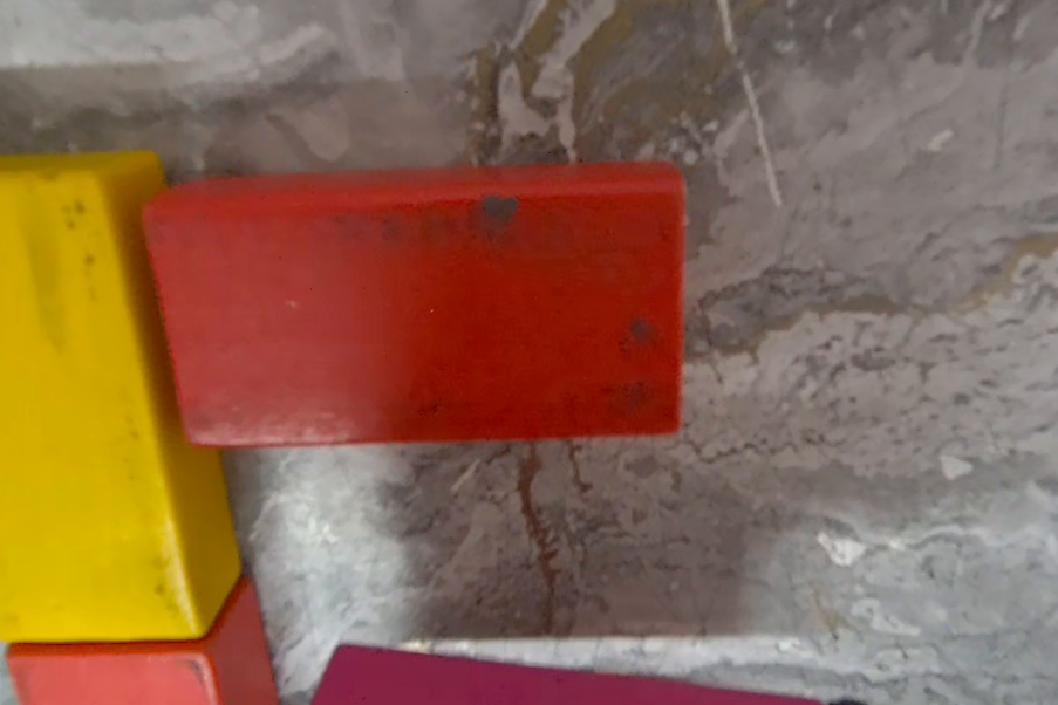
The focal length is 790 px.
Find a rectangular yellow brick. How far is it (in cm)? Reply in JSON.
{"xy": [11, 248], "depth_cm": 9.0}
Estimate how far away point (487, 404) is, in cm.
9.5
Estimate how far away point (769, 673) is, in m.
0.12
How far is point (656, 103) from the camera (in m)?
0.10
